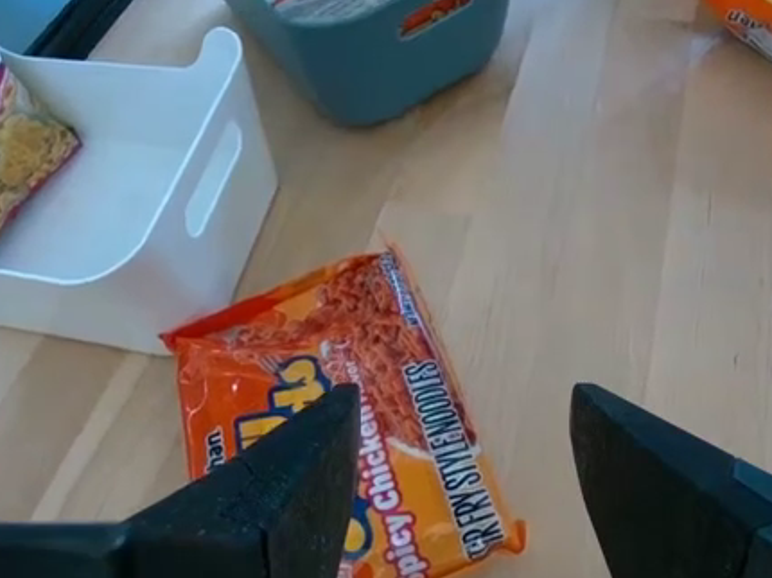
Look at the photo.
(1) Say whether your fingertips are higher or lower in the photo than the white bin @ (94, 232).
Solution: Lower.
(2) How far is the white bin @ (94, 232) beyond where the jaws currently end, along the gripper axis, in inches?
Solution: 8.4 in.
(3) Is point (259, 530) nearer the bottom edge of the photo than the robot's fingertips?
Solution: Yes.
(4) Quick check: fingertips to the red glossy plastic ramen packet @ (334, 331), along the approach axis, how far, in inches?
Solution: 4.8 in.
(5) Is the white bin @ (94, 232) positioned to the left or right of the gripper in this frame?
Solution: Left.
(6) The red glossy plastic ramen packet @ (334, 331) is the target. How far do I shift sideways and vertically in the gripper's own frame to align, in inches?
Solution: Left 1.6 in, down 1.4 in.
